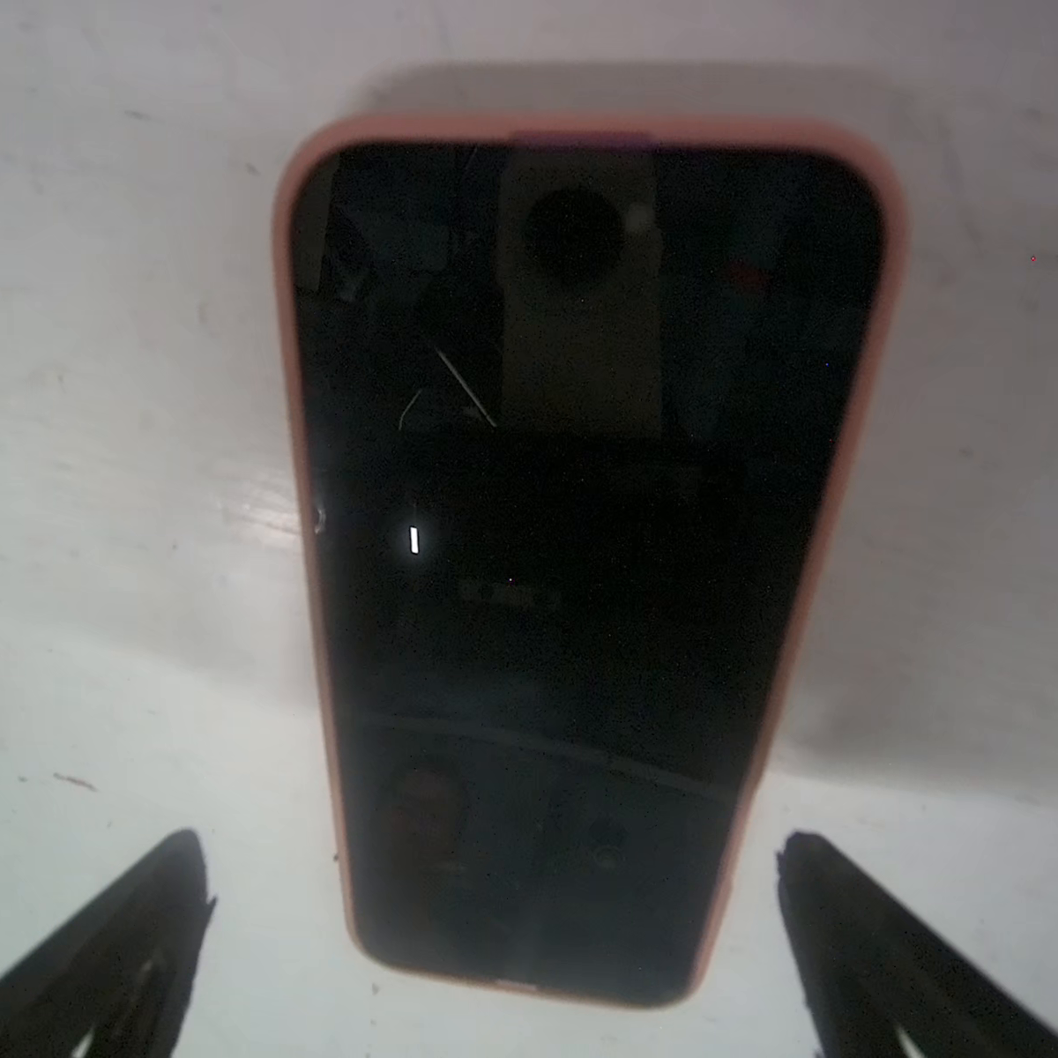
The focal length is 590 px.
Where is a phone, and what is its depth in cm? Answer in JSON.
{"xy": [584, 306], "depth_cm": 7.8}
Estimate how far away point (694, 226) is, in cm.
7.3
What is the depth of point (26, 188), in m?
0.09
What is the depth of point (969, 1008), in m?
0.06
